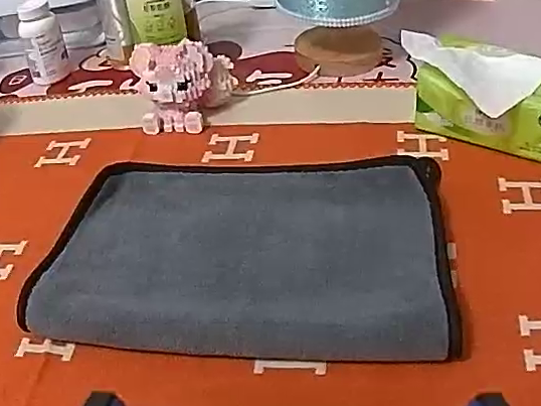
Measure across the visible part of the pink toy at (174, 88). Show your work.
Actual size: about 9.2 cm
Opposite edges: (140, 91), (232, 83)
Size in pixels = sqrt((232 - 140)^2 + (91 - 83)^2) = 92 px
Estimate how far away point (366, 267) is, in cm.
43.0
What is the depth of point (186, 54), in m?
0.556
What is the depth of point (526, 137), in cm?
50.6
